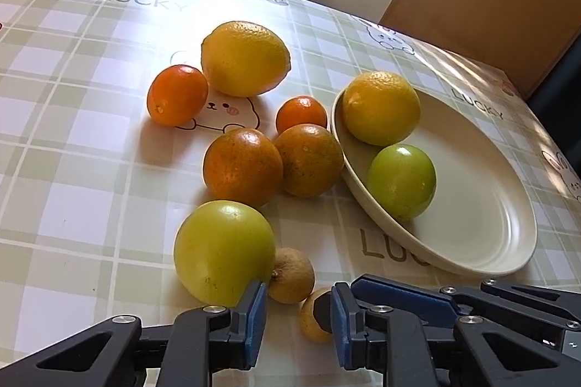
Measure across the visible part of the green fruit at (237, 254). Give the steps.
Real size ~ 4.1 cm
Edge pixels: (174, 248), (274, 258)
Size in the image = sqrt((274 - 174)**2 + (258 - 248)**2) = 100 px
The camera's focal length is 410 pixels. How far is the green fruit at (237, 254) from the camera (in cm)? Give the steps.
Distance from the camera = focal length * real size / size in the image = 410 * 4.1 / 100 = 16.8 cm
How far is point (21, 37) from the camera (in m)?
0.244
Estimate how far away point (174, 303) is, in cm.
17.9
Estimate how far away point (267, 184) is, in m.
0.214
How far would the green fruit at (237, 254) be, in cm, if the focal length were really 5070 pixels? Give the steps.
Distance from the camera = focal length * real size / size in the image = 5070 * 4.1 / 100 = 207.9 cm
